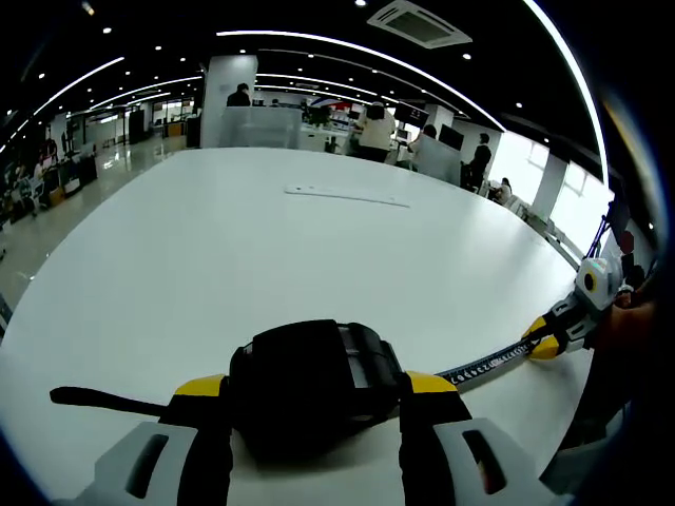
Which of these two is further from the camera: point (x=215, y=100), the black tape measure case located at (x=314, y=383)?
Point (x=215, y=100)

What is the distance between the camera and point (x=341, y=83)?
4.72 m

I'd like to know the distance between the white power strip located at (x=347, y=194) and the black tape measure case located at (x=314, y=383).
0.44 m

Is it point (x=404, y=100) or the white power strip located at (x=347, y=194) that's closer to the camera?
The white power strip located at (x=347, y=194)

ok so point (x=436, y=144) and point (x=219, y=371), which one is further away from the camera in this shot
Point (x=436, y=144)

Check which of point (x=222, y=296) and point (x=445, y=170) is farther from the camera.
Point (x=445, y=170)

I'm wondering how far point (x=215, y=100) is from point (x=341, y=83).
3.49 m

